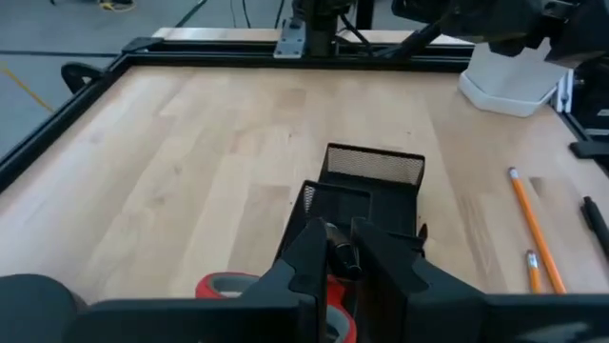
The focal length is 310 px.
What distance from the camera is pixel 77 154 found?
1.334ft

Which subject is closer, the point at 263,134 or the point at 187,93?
the point at 263,134

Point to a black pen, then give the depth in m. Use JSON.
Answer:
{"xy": [339, 259], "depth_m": 0.086}

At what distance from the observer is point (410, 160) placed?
0.329 m

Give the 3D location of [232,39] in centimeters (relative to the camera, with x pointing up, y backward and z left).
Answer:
(27.5, -62.5, 15.2)

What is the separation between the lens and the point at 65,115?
44.9 cm

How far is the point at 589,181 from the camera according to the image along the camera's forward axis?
35.3 cm

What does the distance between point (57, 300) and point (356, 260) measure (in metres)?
0.279

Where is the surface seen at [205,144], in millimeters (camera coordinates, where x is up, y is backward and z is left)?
(41, -416, 138)

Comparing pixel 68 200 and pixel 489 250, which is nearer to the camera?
pixel 489 250

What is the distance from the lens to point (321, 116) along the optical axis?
453 millimetres

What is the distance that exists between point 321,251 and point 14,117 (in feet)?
8.871

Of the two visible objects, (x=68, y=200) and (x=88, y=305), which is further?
(x=68, y=200)

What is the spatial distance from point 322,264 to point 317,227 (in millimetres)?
26

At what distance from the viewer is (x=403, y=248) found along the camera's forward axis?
0.080 metres

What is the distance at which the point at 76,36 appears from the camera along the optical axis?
2.776 metres

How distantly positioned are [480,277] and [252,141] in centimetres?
30.3

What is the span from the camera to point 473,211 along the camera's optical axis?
328 millimetres
